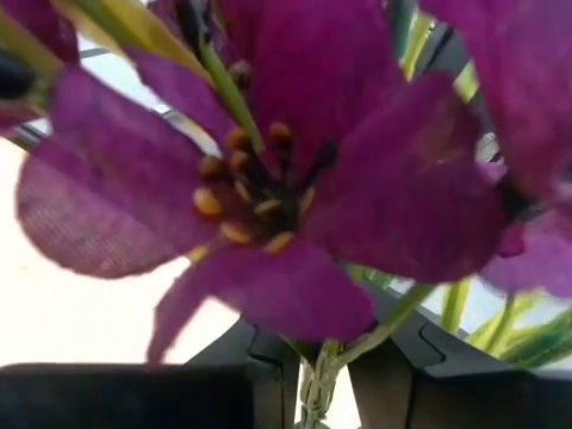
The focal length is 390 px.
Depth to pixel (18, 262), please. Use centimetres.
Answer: 33.8 cm.
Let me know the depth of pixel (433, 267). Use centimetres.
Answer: 6.9 cm.
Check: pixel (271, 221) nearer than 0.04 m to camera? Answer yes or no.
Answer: No.
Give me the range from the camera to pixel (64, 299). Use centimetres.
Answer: 33.2 cm.
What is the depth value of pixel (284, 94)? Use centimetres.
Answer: 7.2 cm.
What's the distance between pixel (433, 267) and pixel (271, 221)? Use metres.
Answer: 0.030 m.
